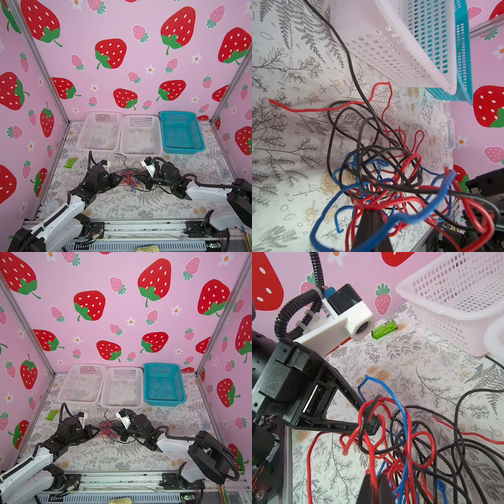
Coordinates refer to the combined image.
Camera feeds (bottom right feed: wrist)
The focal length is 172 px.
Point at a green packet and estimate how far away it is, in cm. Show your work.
Position in the image: (383, 328)
Edges: (371, 336), (395, 323)
Apparent size = √((395 - 371)² + (336 - 323)²) = 27 px
True size ≈ 7.4 cm
Depth = focal length · true size / apparent size = 172 · 7.4 / 27 = 47.1 cm
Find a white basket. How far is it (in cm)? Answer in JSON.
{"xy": [447, 327], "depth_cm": 31.2}
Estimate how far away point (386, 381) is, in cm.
36.8
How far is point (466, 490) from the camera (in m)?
0.194
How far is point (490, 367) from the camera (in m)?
0.284
